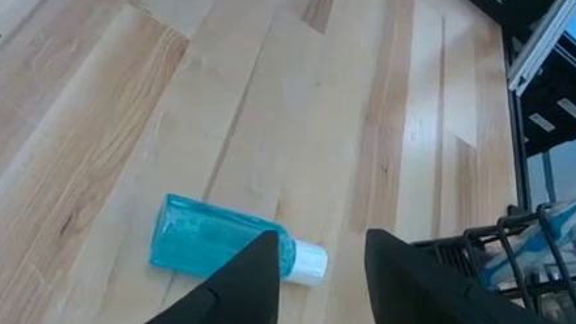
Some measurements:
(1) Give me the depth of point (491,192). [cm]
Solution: Its depth is about 37.5 cm.
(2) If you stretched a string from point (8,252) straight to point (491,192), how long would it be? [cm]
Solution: 36.0 cm or so.
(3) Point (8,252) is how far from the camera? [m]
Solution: Around 0.176 m.
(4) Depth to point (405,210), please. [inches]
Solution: Roughly 12.1 in from the viewpoint.
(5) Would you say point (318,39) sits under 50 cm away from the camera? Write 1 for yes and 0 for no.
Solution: 1
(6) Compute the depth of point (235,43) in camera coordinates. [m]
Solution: Maybe 0.291 m.
